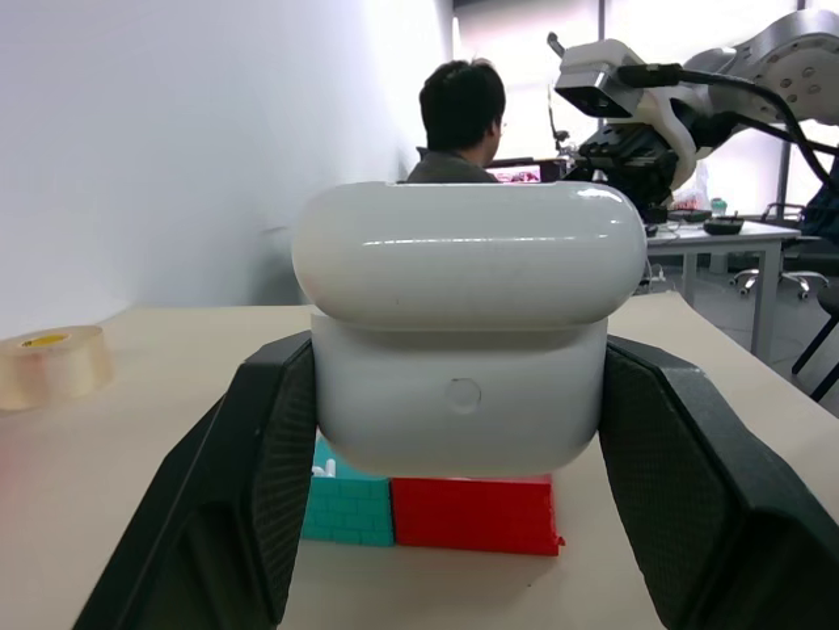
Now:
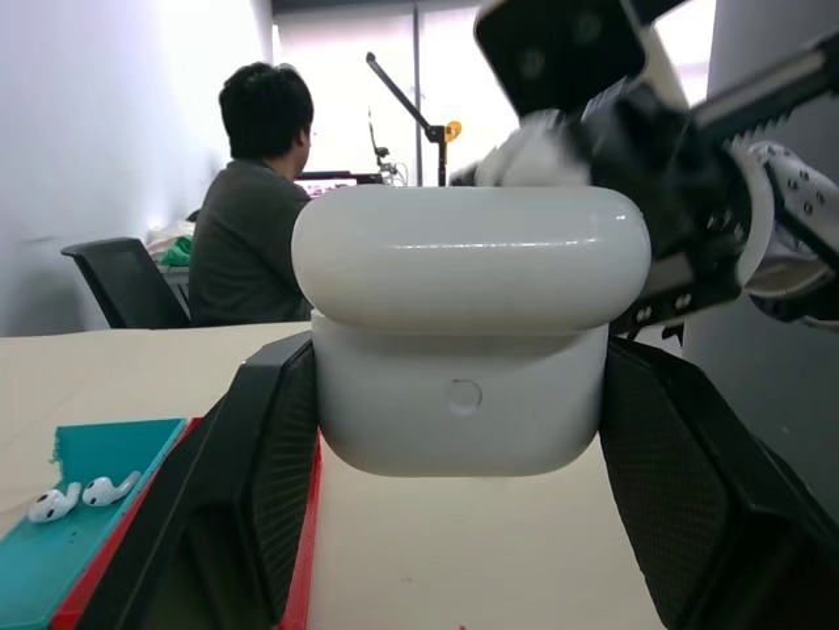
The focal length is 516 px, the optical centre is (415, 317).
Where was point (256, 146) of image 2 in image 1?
[451, 138]
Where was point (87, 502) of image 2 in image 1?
hidden
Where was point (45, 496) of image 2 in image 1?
hidden
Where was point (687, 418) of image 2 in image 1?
on the gripper
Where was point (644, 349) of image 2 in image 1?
on the gripper
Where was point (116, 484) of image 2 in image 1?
hidden
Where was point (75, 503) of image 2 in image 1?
hidden
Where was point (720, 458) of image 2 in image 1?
on the gripper
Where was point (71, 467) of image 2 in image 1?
hidden
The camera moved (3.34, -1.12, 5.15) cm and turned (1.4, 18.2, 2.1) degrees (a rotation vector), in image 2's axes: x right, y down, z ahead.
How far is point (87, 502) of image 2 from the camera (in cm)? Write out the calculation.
In image 1: hidden, so can't triangulate
Depth ≈ 29.7 cm
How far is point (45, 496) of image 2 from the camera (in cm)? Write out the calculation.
In image 1: hidden, so can't triangulate
Depth ≈ 29.9 cm
